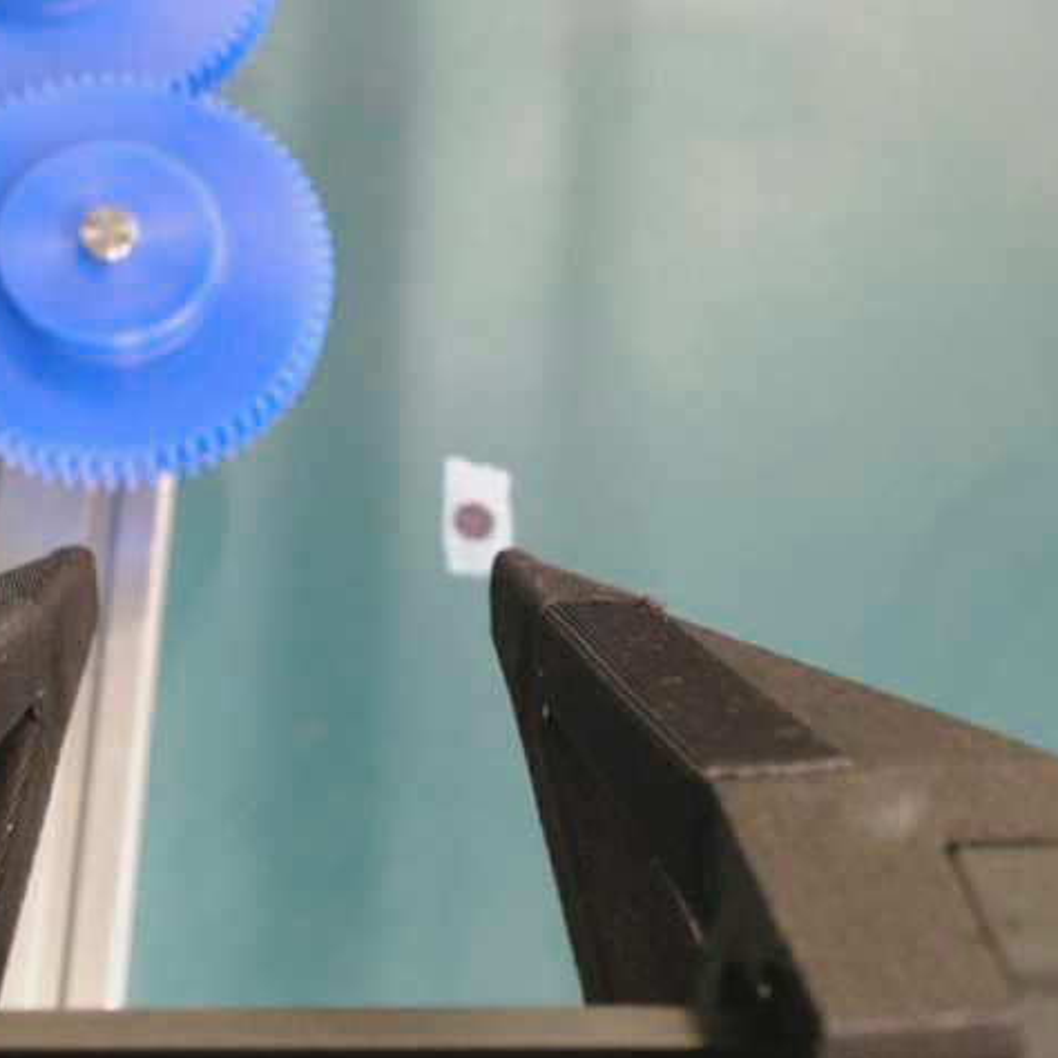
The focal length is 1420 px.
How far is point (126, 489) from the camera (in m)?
0.368
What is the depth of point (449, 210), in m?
0.410
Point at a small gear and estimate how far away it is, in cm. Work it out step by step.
Location: (112, 248)
Endpoints: (69, 483), (148, 87)
Span in pixels = √((148 - 69)² + (483 - 87)²) = 404 px
Actual span ≈ 9.6 cm
Distance = focal length · actual span / span in pixels = 1420 · 9.6 / 404 = 33.7 cm
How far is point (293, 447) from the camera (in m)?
0.380
